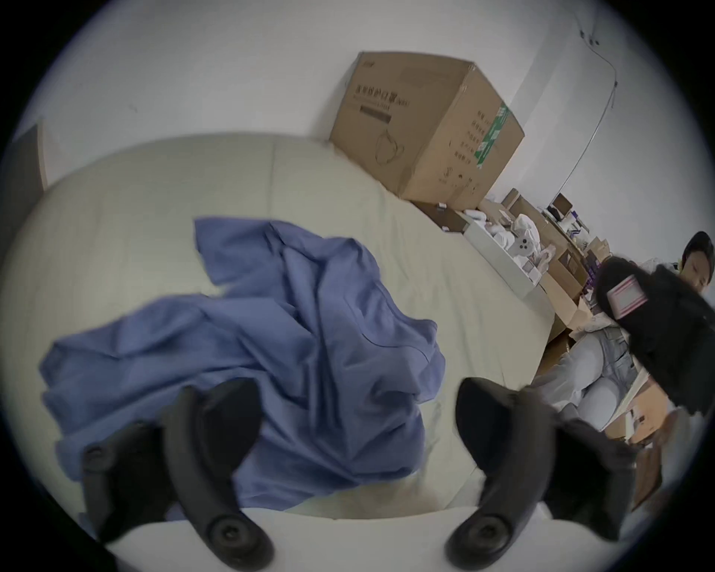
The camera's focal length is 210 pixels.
- How far does the camera sit from the point at 232,270?
- Roughly 240 millimeters
- distance from camera to the point at 527,223?
- Roughly 868 millimeters
- Along the viewing direction, how far away is the point at 229,228?
- Roughly 261 millimeters
- Give me the direct distance from the point at 424,223 to the point at 232,270.
- Roughly 491 millimeters
- how much behind the point at 330,258 is the point at 359,207
- Roughly 177 millimeters
- What depth would a depth sensor at the camera report for the point at 465,247?
- Roughly 561 millimeters
- Find the distance between the point at 424,223 and the camera.
- Roughly 553 millimeters
